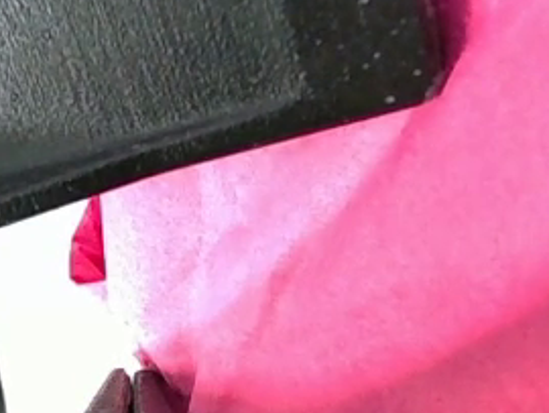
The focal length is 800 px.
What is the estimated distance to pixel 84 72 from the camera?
0.08 metres

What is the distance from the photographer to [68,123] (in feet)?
0.26

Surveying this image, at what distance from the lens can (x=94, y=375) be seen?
204mm

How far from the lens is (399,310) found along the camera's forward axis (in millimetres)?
96

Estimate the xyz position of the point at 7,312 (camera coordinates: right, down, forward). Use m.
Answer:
(-0.098, 0.038, 0.280)

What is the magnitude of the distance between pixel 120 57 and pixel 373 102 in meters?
0.02

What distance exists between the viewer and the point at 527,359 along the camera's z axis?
82mm

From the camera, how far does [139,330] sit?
5.76 inches

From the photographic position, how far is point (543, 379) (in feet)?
0.27

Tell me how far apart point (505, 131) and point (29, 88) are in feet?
0.15

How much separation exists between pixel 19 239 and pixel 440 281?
0.628 feet

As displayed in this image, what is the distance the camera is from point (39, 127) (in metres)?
0.08

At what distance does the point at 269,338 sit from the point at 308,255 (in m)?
0.02

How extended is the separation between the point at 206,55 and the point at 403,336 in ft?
0.14

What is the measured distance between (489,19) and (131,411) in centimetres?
7.6

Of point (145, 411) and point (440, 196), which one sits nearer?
point (440, 196)

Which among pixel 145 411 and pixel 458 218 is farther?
pixel 145 411

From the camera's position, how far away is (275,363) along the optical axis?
0.381 ft

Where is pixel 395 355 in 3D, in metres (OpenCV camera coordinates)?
(0.014, 0.018, 0.097)

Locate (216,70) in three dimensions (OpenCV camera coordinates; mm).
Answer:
(-6, -12, 75)
